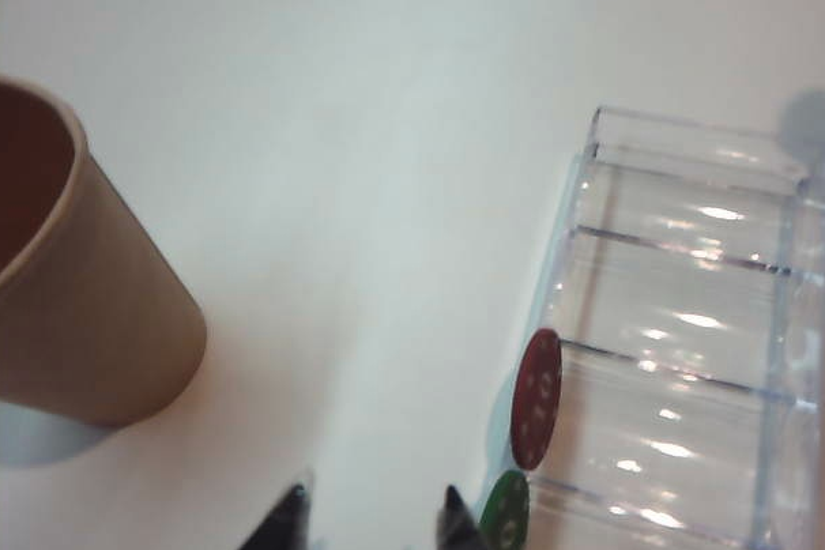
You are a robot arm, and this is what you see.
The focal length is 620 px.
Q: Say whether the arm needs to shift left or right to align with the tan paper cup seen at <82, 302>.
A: Left.
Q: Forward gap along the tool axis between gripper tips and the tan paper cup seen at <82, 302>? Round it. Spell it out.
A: Five centimetres.
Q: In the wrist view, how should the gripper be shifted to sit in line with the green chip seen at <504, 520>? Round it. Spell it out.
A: Right three centimetres / down five centimetres.
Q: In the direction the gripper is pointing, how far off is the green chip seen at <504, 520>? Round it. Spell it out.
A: Four centimetres.
